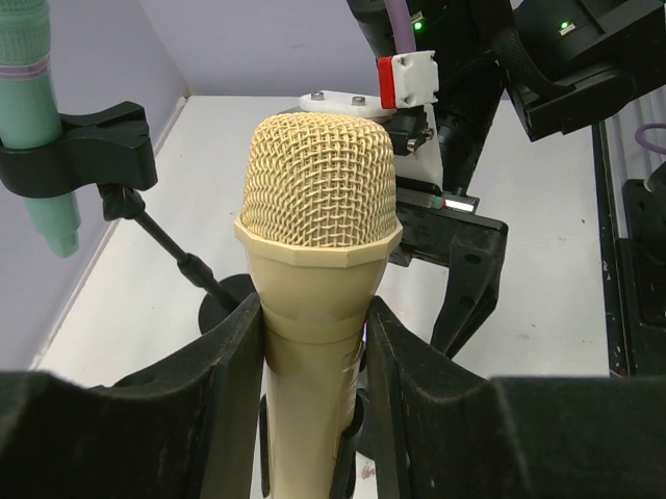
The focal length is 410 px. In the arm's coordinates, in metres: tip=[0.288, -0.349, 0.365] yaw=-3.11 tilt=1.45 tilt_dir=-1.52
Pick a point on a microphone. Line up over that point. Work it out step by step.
Microphone: pixel (317, 187)
Going straight down, the gripper lands at: (318, 305)
Gap right in the image ≈ 0.012 m
Gap up in the image ≈ 0.006 m
Image right, in the arm's axes = (cos(yaw), sin(yaw)) = (cos(-3.11), sin(-3.11)) = (-1.000, -0.032)
Image up, in the arm's axes = (-sin(yaw), cos(yaw)) = (0.032, -1.000)
Move = gap right · image right + gap up · image up = 0.012 · (-1.000, -0.032) + 0.006 · (0.032, -1.000) = (-0.012, -0.006) m
Goal = tip + move = (0.288, -0.349) + (-0.012, -0.006) = (0.276, -0.355) m
Length of the move = √((-0.012)² + (-0.006)²) = 0.013 m
Already lined up (within 0.02 m)? 0.013 < 0.02, so yes
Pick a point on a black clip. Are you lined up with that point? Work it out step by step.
Black clip: pixel (78, 154)
Going straight down, the gripper lands at: (318, 305)
Gap right in the image ≈ -0.169 m
Gap up in the image ≈ 0.135 m
Image right, in the arm's axes = (cos(yaw), sin(yaw)) = (cos(-3.11), sin(-3.11)) = (-1.000, -0.032)
Image up, in the arm's axes = (-sin(yaw), cos(yaw)) = (0.032, -1.000)
Move = gap right · image right + gap up · image up = -0.169 · (-1.000, -0.032) + 0.135 · (0.032, -1.000) = (0.173, -0.130) m
Goal = tip + move = (0.288, -0.349) + (0.173, -0.130) = (0.461, -0.479) m
Length of the move = √(0.173² + (-0.130)²) = 0.216 m
Lined up (within 0.02 m)? 0.216 ≥ 0.02, so no
